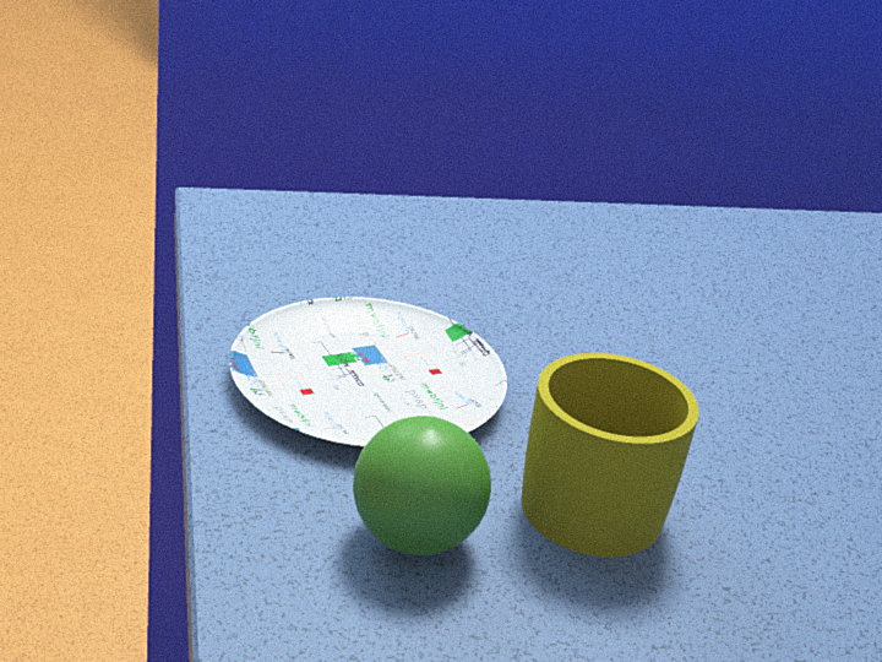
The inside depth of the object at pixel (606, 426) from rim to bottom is 55 millimeters.
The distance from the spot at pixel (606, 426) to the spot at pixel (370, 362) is 131 millimeters.
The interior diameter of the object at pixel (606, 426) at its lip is 59 millimeters.
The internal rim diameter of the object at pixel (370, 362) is 131 millimeters.
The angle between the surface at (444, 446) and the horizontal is 22°.
